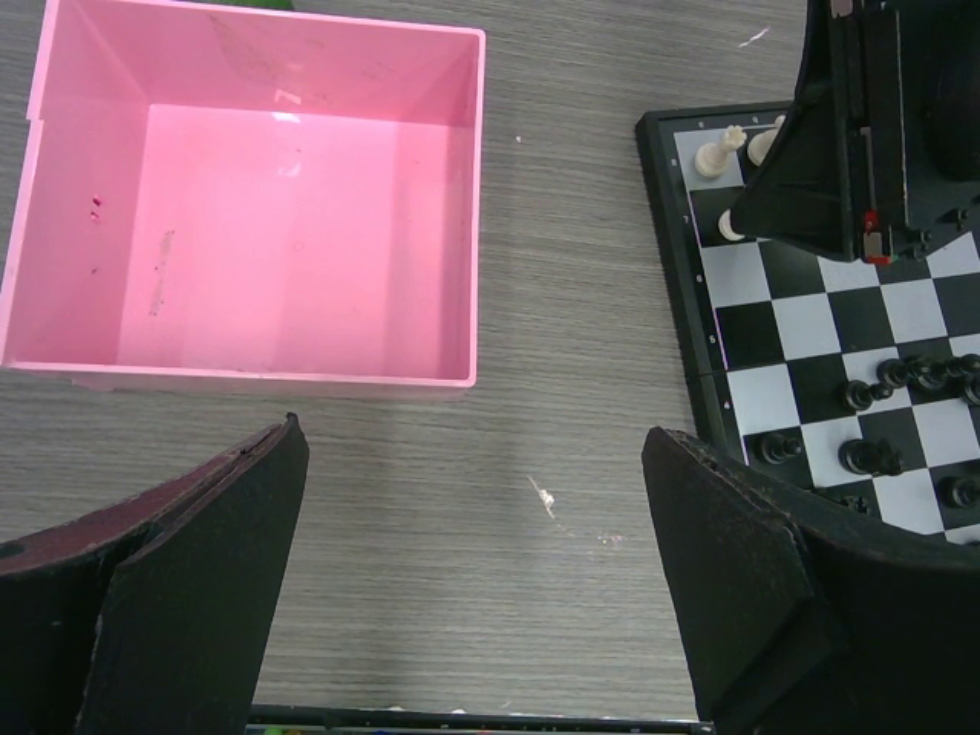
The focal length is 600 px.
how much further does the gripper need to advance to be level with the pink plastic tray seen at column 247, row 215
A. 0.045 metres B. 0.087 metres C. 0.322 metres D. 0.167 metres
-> D
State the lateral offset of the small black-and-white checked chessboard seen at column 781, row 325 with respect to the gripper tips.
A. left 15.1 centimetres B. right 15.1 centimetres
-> B
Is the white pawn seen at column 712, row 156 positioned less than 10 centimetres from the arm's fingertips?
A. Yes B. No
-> B
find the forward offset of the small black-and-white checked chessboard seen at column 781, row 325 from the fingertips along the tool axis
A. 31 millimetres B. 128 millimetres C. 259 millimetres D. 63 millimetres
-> B
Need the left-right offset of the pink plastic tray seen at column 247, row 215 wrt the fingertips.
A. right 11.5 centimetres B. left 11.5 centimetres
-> B
